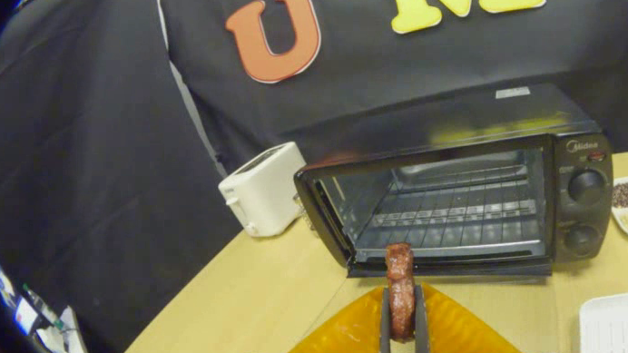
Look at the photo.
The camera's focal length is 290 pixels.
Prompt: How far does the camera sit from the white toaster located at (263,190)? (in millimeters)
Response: Estimated at 623 millimeters.

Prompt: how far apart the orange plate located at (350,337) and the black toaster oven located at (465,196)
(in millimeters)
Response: 392 millimeters or so.

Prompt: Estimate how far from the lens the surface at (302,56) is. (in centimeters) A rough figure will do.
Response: 71 centimeters.

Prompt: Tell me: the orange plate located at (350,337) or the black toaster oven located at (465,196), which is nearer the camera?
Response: The orange plate is the nearer one.

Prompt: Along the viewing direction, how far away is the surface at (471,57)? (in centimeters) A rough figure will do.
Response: 51 centimeters from the camera.

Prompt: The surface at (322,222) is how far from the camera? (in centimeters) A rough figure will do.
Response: Roughly 37 centimeters.

